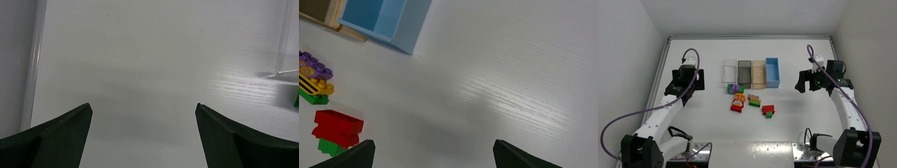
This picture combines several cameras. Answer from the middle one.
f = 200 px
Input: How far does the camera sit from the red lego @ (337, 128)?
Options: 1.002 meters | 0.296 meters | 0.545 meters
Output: 0.296 meters
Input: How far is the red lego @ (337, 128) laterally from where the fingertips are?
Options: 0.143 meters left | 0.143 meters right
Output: 0.143 meters left
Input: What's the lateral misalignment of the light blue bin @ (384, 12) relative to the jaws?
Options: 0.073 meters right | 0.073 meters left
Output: 0.073 meters left
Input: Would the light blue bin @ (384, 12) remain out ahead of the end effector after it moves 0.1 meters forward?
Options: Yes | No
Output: Yes
